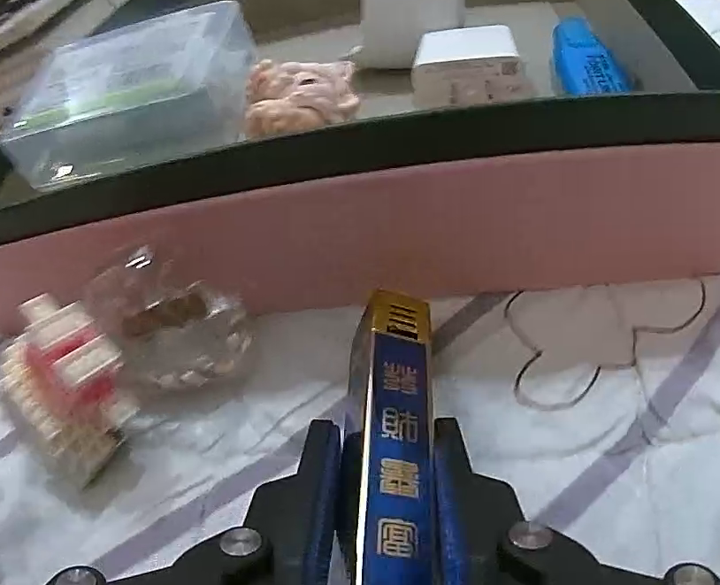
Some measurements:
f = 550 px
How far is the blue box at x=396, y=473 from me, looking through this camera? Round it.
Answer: Around 10 centimeters.
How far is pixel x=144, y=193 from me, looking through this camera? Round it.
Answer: Around 14 centimeters.
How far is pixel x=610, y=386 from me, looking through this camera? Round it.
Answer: Around 12 centimeters.
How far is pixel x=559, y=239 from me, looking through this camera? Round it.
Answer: Around 13 centimeters.
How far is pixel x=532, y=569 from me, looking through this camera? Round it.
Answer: Around 7 centimeters.
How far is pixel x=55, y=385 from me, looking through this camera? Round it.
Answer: Around 12 centimeters.
